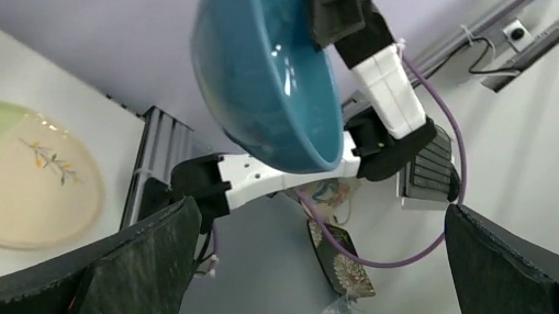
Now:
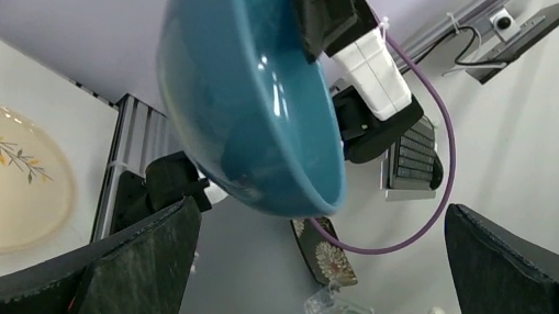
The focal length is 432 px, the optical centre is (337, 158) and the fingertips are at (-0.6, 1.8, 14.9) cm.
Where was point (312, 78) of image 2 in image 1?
[319, 65]
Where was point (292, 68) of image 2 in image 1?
[304, 59]
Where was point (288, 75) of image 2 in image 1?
[300, 64]
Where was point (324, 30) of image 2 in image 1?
[334, 30]
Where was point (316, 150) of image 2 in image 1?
[321, 122]
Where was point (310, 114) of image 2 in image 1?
[317, 95]
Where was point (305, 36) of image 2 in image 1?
[313, 29]
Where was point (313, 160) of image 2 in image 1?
[317, 129]
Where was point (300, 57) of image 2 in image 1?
[310, 49]
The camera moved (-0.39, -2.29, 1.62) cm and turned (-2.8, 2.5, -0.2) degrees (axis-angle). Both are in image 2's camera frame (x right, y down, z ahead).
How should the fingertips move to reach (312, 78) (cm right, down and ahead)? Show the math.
In image 1: (319, 65)
Lens distortion: small
Corrected for the turn = (319, 65) rotated by (2.8, -2.5, 0.2) degrees = (300, 42)
Disparity in y = 42 - 78 = -36 px
Pixels from centre = 42 - 158 = -116 px
Depth = (focal length · move down - pixels from centre · move ahead) / disparity = (432 · (-2.29) - (-116) · 1.62) / (-36) = (-989.28 - (-187.92)) / (-36) = -801.36 / (-36) = 22.3 cm
Right of the camera = (x - centre x) · depth / focal length = (312 - 337) · 22.3 / 432 = -1.3 cm
Down from the camera = (y - centre y) · depth / focal length = (78 - 158) · 22.3 / 432 = -4.1 cm
From the fingertips = (right, down, depth) - fingertips = (-1.3, -4.1, 22.3) - (-0.6, 1.8, 14.9) = (-0.7, -5.9, 7.4) cm
Would the fingertips close on that exact spot? no
